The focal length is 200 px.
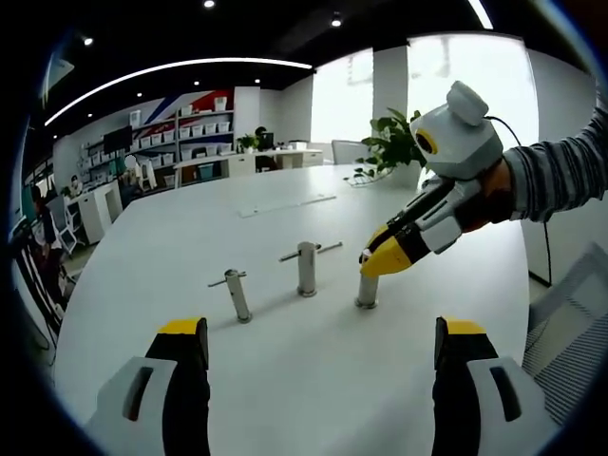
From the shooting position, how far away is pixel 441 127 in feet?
0.387

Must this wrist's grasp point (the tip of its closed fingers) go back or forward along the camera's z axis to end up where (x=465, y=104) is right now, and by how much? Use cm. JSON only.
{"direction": "back", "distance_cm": 2.1}

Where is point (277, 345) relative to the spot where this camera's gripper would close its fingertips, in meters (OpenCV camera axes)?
(-0.041, 0.049, 0.053)

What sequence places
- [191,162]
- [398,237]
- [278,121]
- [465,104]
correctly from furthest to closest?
1. [278,121]
2. [191,162]
3. [398,237]
4. [465,104]

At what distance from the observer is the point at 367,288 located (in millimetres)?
207

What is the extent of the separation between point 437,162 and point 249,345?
0.245 metres

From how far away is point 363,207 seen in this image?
0.544 meters

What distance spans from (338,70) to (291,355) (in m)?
4.465

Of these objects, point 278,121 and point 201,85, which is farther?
point 278,121

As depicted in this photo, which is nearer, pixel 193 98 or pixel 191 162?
pixel 191 162

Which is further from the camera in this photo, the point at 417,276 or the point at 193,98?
the point at 193,98

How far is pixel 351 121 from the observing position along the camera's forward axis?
323.2 cm

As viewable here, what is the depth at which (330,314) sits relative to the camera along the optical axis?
0.209 meters

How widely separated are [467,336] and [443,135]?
138mm

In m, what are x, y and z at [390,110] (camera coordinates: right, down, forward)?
(0.331, -0.544, 0.734)

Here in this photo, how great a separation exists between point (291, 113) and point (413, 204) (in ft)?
18.390

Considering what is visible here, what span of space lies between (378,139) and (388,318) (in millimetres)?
753

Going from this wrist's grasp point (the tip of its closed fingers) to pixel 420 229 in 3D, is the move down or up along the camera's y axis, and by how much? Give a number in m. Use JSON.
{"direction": "up", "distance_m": 0.061}

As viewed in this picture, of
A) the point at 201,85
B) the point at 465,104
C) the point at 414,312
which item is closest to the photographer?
the point at 465,104

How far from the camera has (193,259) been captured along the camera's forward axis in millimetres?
290

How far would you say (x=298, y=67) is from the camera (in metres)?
3.682

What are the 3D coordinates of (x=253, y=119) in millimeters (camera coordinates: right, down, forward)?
(-1725, -3087, 4658)

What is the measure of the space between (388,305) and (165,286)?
0.994ft

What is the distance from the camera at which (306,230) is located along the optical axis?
401mm

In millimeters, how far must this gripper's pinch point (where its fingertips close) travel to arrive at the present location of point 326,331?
83

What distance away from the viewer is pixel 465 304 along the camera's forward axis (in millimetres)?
204

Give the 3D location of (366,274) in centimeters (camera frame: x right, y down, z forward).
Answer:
(4.6, 3.8, 17.9)
